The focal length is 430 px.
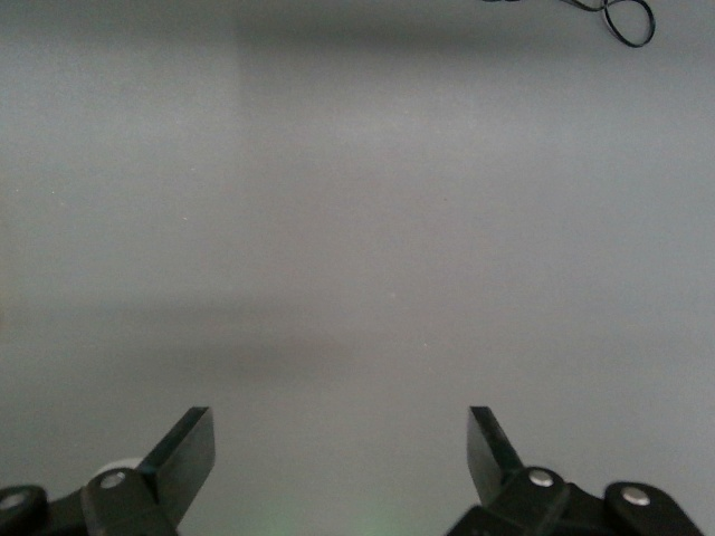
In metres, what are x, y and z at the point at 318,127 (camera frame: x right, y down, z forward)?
(-0.052, -0.179, 0.546)

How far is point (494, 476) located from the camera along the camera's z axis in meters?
0.118

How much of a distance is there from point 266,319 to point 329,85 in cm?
31.7

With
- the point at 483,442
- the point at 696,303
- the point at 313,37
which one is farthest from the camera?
the point at 696,303

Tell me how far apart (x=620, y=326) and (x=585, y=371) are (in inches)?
3.23

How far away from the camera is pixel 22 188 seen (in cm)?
54.2

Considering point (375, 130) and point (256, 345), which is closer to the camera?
point (375, 130)

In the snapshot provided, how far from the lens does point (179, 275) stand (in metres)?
0.576

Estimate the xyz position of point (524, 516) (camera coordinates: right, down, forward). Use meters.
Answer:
(0.034, 0.051, 0.089)

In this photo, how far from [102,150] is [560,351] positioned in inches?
26.71

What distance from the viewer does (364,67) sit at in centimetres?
53.4

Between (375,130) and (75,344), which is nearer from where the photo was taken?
(375,130)

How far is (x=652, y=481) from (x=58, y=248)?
94.7 cm

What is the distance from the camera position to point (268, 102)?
0.536 metres

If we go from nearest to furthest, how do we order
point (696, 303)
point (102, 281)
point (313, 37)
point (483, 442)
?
point (483, 442) < point (313, 37) < point (102, 281) < point (696, 303)

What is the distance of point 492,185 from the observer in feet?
1.880

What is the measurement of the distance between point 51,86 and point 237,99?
0.729 feet

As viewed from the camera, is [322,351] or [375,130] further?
[322,351]

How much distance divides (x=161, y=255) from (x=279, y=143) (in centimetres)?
21.5

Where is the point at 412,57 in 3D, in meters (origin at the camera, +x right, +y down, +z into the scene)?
(0.065, -0.264, 0.535)

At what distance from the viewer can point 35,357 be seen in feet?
1.934

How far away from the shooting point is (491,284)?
0.602 metres

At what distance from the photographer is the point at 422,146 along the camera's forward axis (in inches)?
21.95
